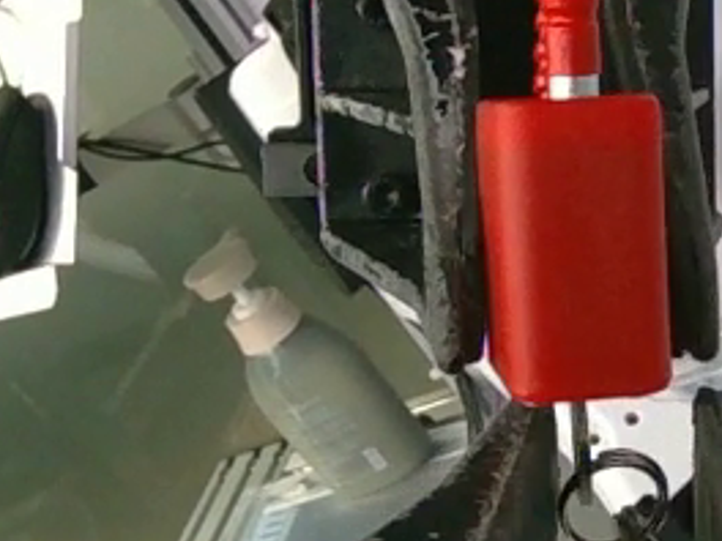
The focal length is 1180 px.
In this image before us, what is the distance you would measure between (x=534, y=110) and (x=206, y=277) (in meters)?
0.71

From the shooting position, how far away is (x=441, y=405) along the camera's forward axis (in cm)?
89.1

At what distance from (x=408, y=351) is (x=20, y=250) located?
313 mm

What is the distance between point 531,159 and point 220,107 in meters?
0.48

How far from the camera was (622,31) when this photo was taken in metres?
0.14

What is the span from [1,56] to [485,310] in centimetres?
63.8

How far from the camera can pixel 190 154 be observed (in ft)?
2.63

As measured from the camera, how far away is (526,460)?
114 mm

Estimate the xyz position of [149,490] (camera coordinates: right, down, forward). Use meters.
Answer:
(-0.310, 0.337, 1.913)

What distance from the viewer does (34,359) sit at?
1877mm

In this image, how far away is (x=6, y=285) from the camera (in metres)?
0.67

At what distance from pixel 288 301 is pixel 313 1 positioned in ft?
2.11

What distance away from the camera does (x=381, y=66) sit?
0.19 m

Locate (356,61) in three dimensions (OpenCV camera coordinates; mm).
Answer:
(0, -33, 189)

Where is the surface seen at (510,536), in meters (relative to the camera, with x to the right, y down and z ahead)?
(0.012, 0.022, 0.097)

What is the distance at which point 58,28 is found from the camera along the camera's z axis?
0.69 meters

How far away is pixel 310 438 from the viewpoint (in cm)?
85.7
